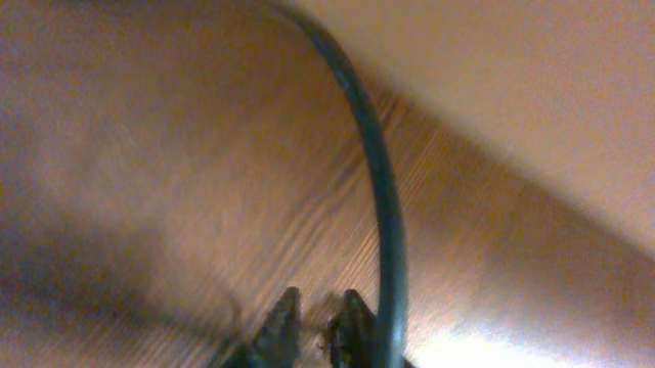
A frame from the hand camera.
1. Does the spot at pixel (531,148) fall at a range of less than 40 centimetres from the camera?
Yes
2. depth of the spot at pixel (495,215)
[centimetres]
About 23.5 centimetres
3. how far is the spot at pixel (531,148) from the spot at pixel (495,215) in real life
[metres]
About 0.055 metres
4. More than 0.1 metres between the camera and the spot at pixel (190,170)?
Yes
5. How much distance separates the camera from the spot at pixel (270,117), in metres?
About 0.237 metres
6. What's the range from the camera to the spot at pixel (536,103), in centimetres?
About 21.5 centimetres
